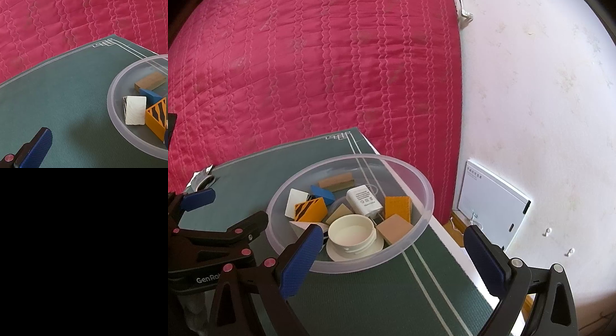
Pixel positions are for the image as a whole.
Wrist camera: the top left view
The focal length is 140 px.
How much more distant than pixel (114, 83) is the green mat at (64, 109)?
Just about 40 millimetres.
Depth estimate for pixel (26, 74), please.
Roughly 481 millimetres from the viewpoint.
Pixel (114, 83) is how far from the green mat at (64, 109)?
They're about 111 millimetres apart.
